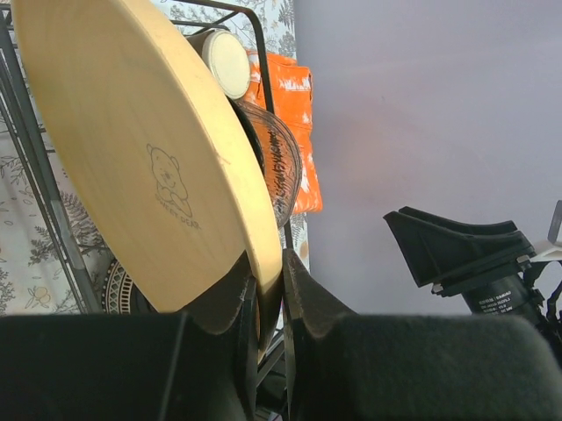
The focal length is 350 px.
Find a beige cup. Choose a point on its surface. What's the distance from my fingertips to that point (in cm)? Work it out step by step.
Where the fingertips would meet: pixel (270, 255), depth ~ 14.9 cm
Beige cup: pixel (221, 52), depth ~ 32.4 cm
Ahead = object depth - fingertip depth = 32.4 - 14.9 = 17.5 cm
Right of the fingertips ~ -4.8 cm
Down from the fingertips ~ -17.1 cm
Total distance = sqrt(ahead**2 + right**2 + down**2) = sqrt(17.5**2 + (-4.8)**2 + (-17.1)**2) = 24.9 cm
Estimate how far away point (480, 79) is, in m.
0.57
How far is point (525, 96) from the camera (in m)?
0.54
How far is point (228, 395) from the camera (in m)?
0.06
